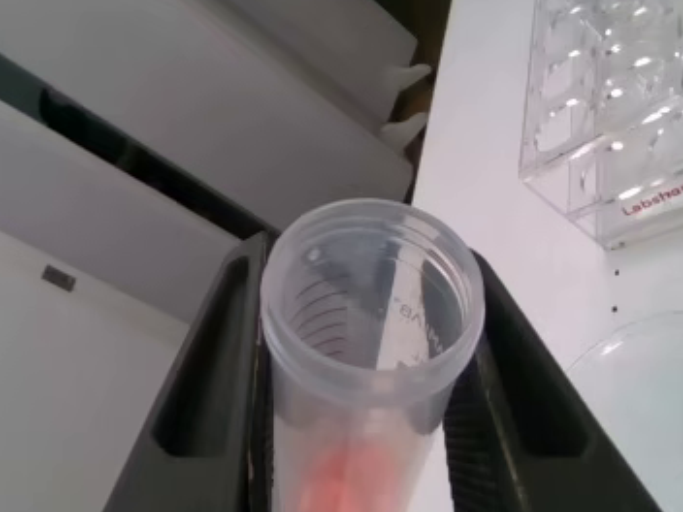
How far off is pixel column 260, row 191 from whoever took this picture? Answer: 165.7 centimetres.
How far off is pixel column 260, row 49 from whoever took this picture? Answer: 168.6 centimetres.
How far off is pixel column 123, row 245 from whoever took this picture? Answer: 109.1 centimetres.
